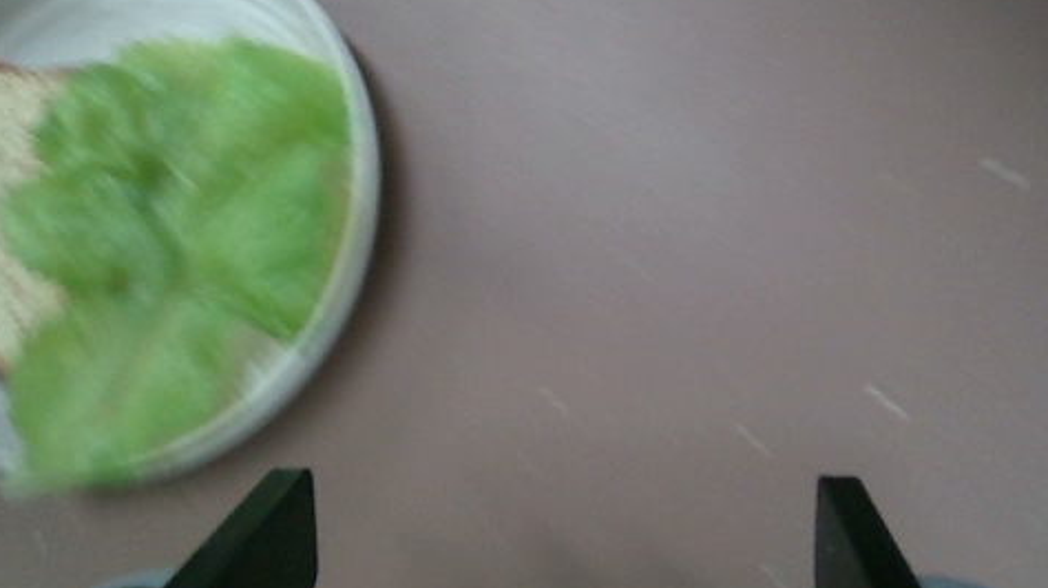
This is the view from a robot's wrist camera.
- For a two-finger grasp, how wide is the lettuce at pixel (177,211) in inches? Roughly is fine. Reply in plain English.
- That'd be about 4 inches.
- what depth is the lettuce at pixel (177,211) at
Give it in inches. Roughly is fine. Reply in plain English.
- Around 12 inches.
